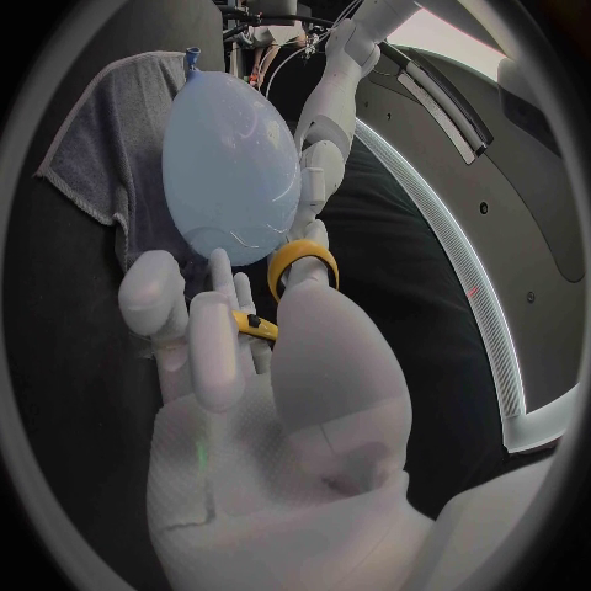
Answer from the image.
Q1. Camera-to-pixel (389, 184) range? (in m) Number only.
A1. 1.32

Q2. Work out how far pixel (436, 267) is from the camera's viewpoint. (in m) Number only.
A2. 0.95

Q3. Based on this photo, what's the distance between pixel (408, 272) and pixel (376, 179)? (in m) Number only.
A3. 0.88

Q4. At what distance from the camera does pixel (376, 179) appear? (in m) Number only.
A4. 1.33

